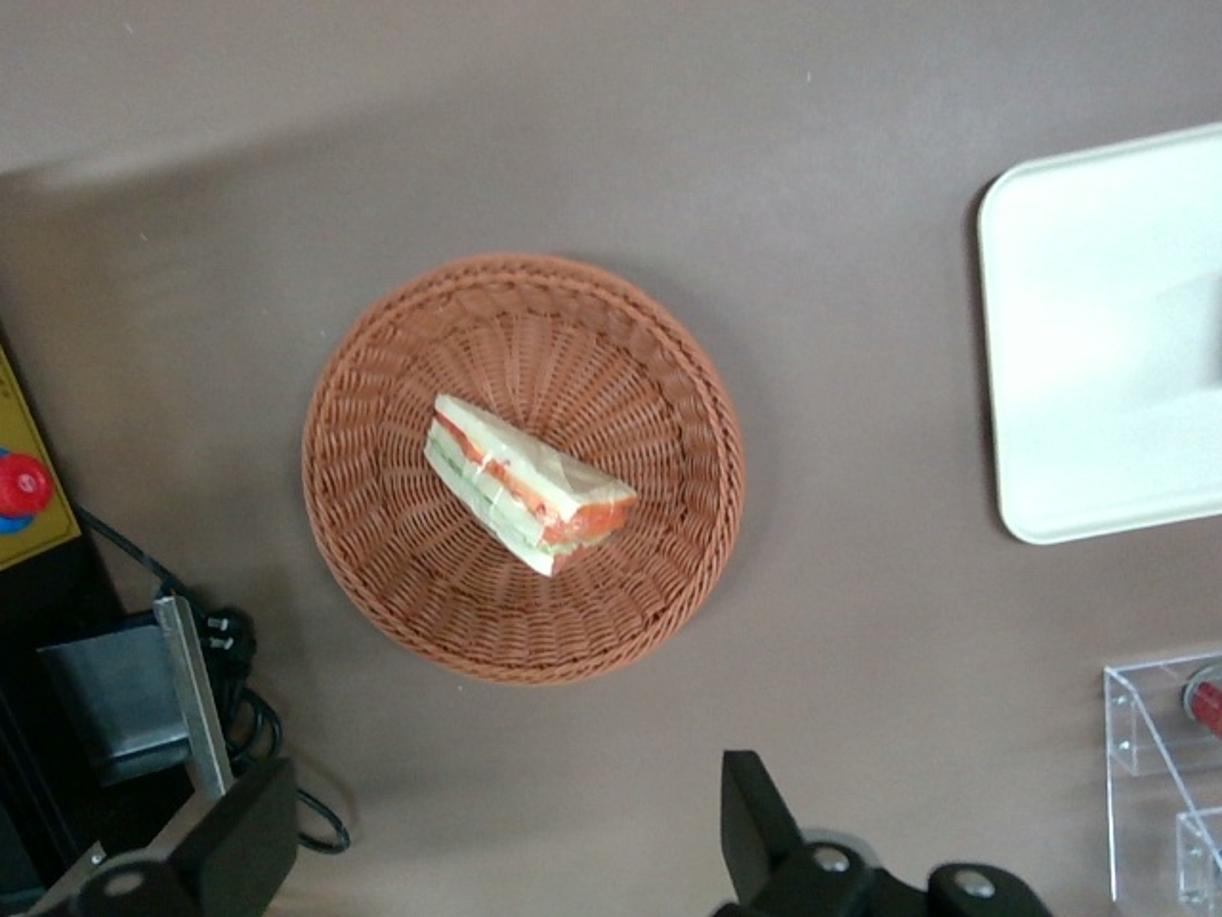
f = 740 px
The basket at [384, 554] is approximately 0.295m in width.
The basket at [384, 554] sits 0.534m from the camera.
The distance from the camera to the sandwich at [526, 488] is 0.468m.
